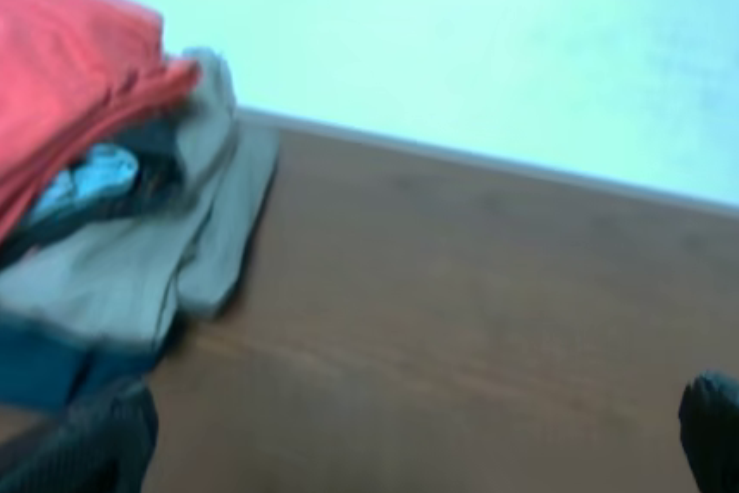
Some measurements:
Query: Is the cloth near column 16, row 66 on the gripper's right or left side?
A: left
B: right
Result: A
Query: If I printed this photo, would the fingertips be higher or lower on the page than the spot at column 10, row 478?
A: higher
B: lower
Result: A
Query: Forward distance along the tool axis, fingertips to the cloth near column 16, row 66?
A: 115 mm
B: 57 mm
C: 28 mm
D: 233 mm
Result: D
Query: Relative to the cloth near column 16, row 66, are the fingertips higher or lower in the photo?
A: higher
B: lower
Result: B
